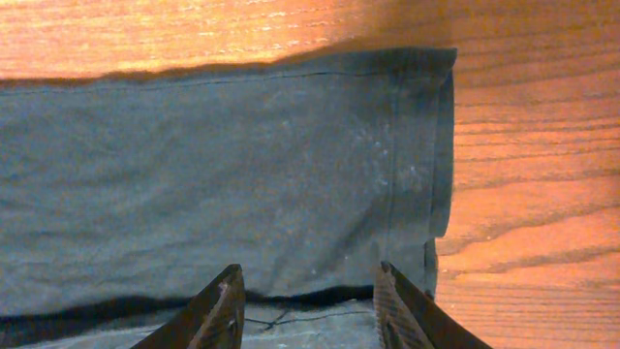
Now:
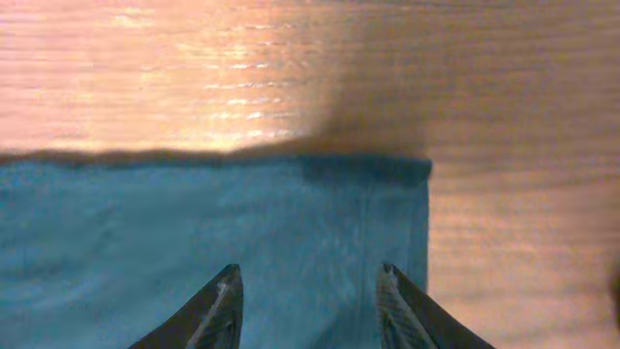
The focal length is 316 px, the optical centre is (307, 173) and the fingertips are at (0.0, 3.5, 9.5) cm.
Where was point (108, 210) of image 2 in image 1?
[168, 121]
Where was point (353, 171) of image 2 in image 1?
[383, 66]
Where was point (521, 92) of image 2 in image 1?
out of view
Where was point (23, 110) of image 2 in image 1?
[94, 36]
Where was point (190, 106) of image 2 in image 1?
[235, 21]
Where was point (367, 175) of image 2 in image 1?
[396, 69]
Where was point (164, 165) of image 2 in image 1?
[214, 75]
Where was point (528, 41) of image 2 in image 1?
out of view
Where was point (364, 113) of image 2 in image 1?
[394, 16]
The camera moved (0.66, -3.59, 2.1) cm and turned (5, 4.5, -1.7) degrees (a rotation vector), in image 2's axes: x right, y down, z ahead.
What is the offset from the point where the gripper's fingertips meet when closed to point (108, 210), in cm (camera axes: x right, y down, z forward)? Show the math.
Same point in image 1: (168, 121)
Lens distortion: small
Corrected for the turn = (168, 121) rotated by (-5, -4.5, 1.7) degrees = (140, 143)
Parallax in y = 143 - 210 = -67 px
Pixels from centre = 143 - 173 = -30 px
Depth = (focal length * move down - pixels from centre * move ahead) / parallax = (316 * (-3.59) - (-30) * 2.1) / (-67) = (-1134.44 - (-63)) / (-67) = -1071.44 / (-67) = 16.0 cm
Right of the camera = (x - centre x) * depth / focal length = (108 - 307) * 16.0 / 316 = -10.1 cm
Down from the camera = (y - centre y) * depth / focal length = (210 - 173) * 16.0 / 316 = 1.9 cm
From the fingertips = (right, down, depth) - fingertips = (-10.1, 1.9, 16.0) - (0.0, 3.5, 9.5) = (-10.1, -1.6, 6.5) cm
Between the fingers? no
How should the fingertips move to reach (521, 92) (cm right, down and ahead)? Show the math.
Same point in image 1: out of view, so can't triangulate
Estimated depth ~ 13.7 cm
Right of the camera = (x - centre x) * depth / focal length = (521 - 307) * 13.7 / 316 = 9.3 cm
Down from the camera = (y - centre y) * depth / focal length = (92 - 173) * 13.7 / 316 = -3.5 cm
From the fingertips = (right, down, depth) - fingertips = (9.3, -3.5, 13.7) - (0.0, 3.5, 9.5) = (9.3, -7.0, 4.2) cm
Between the fingers? no
